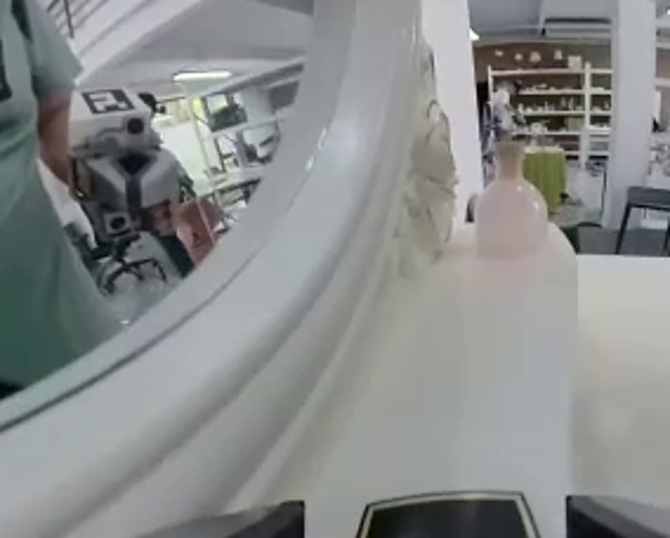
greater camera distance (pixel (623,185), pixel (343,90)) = Pixel (623,185)
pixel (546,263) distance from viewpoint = 29.5 cm
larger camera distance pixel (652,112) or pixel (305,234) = Pixel (652,112)
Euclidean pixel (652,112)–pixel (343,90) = 280.0 cm
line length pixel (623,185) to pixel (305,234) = 284.4 cm
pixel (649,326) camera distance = 28.9 cm
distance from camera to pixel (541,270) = 28.5 cm
